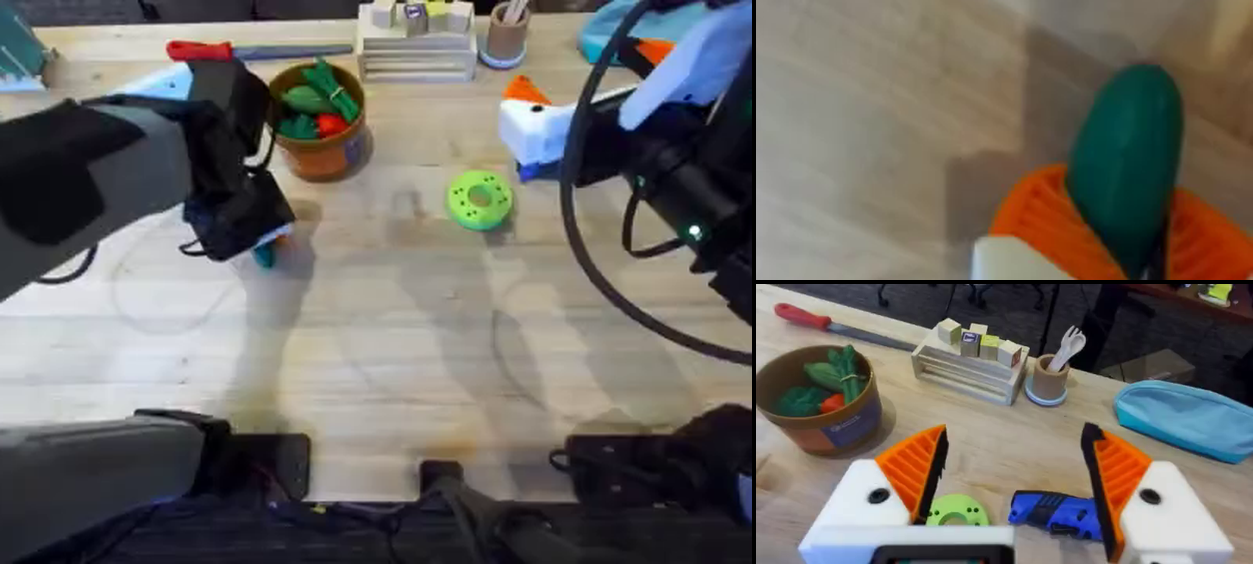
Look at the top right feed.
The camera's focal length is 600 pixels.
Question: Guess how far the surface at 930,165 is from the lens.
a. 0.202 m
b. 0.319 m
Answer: a. 0.202 m

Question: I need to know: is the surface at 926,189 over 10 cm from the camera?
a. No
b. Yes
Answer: b. Yes

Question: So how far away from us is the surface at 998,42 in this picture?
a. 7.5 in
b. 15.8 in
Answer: a. 7.5 in

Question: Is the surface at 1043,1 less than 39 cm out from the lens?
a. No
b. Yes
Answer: b. Yes

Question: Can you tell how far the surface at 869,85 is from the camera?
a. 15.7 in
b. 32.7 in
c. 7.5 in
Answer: c. 7.5 in

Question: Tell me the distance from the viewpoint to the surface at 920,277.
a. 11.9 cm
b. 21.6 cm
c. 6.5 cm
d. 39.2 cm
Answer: b. 21.6 cm

